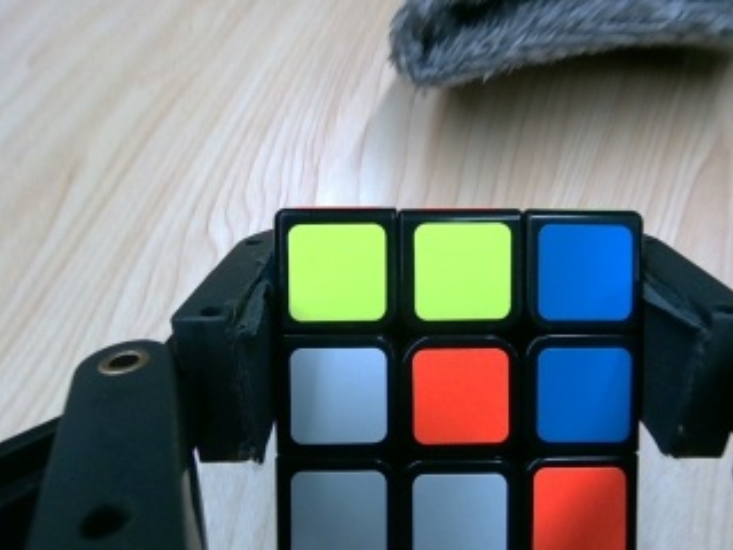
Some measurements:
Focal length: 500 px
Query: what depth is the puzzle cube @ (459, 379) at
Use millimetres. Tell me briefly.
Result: Relative to the camera, the puzzle cube @ (459, 379) sits at a depth of 81 mm.
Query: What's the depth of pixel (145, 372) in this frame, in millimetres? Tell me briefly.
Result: In this image, the depth of pixel (145, 372) is roughly 71 mm.
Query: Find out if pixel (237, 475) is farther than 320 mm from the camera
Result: No
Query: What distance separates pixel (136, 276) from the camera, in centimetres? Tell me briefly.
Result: Pixel (136, 276) has a depth from the camera of 17.9 cm.
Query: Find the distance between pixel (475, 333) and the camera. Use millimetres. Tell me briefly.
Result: Seen from the camera, pixel (475, 333) lies at a depth of 81 mm.
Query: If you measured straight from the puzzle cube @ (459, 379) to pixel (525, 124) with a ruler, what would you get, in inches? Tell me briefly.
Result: distance from the puzzle cube @ (459, 379) to pixel (525, 124) is roughly 5.2 in
